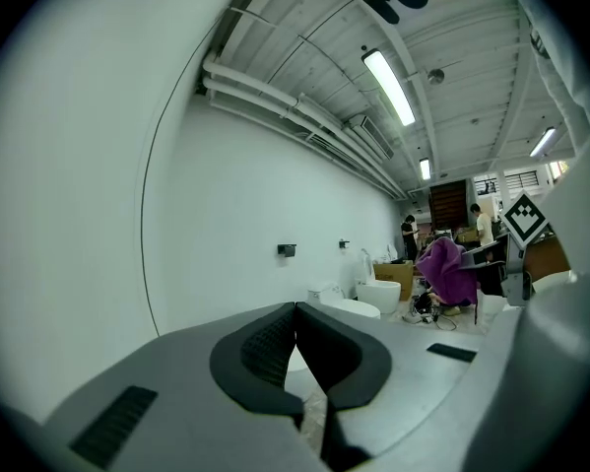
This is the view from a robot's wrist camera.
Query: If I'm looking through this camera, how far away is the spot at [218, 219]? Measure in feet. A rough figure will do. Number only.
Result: 4
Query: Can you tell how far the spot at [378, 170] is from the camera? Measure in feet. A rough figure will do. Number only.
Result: 9
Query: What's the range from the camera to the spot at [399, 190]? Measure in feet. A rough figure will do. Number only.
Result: 13
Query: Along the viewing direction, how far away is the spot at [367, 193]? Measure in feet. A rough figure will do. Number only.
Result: 11
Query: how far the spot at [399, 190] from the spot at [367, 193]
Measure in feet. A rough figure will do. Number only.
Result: 5
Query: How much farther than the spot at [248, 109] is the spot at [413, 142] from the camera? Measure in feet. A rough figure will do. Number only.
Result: 3
